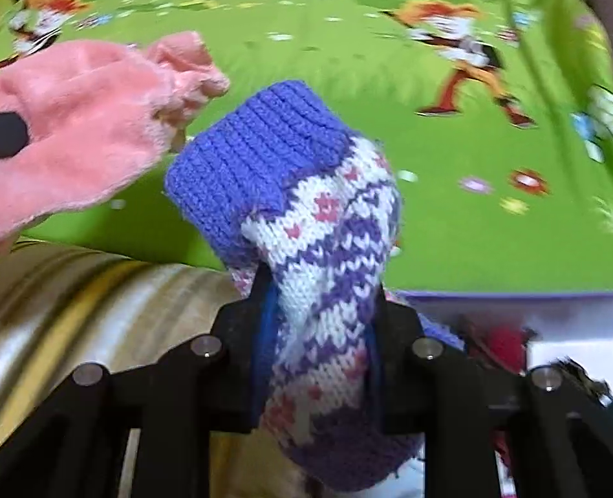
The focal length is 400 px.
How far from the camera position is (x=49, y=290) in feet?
0.588

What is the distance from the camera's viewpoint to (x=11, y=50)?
16.15 inches

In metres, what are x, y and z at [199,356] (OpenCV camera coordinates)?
(-0.022, 0.023, 0.079)

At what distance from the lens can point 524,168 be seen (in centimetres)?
29.7

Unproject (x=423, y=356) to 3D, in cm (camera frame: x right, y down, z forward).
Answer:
(2.4, 2.3, 7.8)

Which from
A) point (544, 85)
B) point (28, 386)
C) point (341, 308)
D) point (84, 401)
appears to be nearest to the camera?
point (84, 401)

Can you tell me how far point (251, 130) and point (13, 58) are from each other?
0.545m

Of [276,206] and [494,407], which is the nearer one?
[494,407]

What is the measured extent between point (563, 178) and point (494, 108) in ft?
0.326

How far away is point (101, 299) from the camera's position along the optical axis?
0.597 feet

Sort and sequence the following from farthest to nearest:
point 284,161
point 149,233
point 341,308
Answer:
point 149,233 → point 284,161 → point 341,308

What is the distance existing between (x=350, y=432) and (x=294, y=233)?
5.3cm

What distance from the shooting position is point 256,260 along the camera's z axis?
11.5 cm

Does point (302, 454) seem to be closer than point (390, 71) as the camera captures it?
Yes

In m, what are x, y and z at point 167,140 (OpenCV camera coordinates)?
(-0.052, -0.039, 0.138)

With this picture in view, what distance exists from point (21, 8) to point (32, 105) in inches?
21.07

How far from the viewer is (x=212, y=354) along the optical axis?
0.262 feet

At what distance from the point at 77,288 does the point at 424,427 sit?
0.182m

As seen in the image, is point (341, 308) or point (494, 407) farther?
point (341, 308)

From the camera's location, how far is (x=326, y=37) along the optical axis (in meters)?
0.397

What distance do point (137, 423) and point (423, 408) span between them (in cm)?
5.7

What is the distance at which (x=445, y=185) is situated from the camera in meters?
0.291

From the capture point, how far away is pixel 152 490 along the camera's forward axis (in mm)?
49
